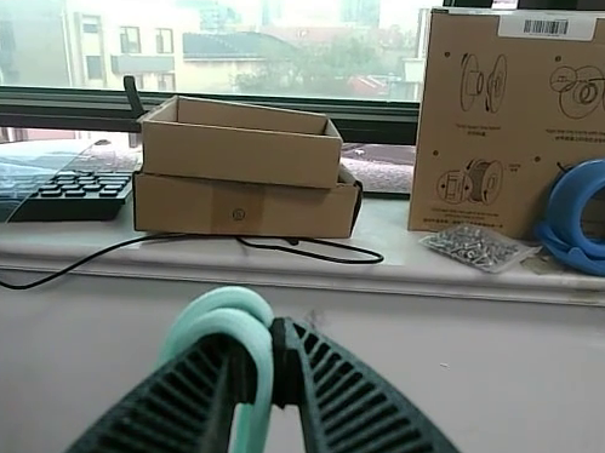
the surface at (x=50, y=419) camera range (inches) ... 20.9
viewer distance to the surface at (x=571, y=280) (inches) ... 17.5
the surface at (x=341, y=228) z-depth (inches) ... 19.1
the surface at (x=488, y=135) / the surface at (x=341, y=228) distance (inches) ... 5.6
the surface at (x=166, y=252) depth estimate (inches) ... 18.3
the surface at (x=466, y=294) camera range (inches) ... 17.7
